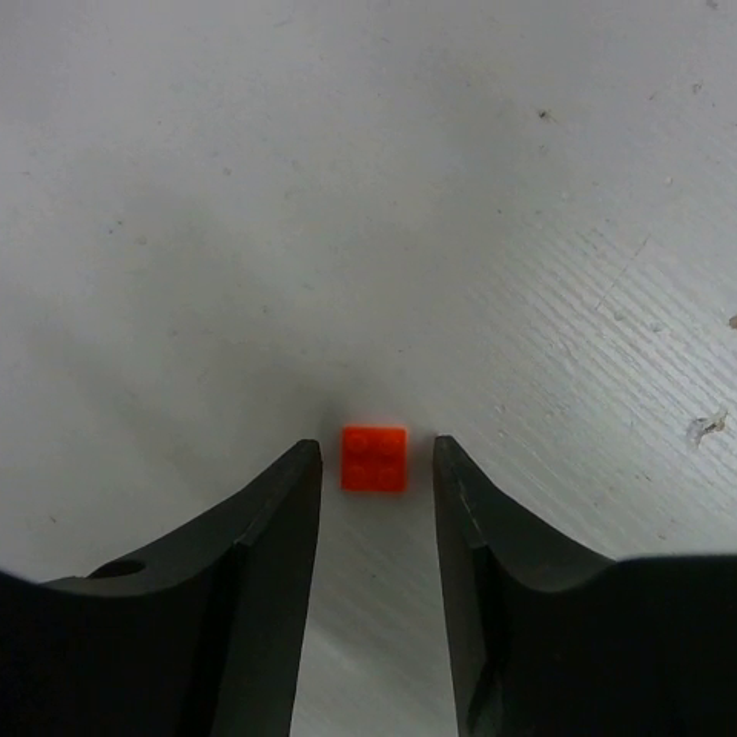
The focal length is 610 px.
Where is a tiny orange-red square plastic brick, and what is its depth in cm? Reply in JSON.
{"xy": [375, 458], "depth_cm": 15.2}
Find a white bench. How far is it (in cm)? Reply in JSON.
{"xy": [135, 231], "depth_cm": 15.8}
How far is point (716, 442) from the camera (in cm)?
14.8
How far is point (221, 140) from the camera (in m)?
0.156
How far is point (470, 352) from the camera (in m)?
0.152
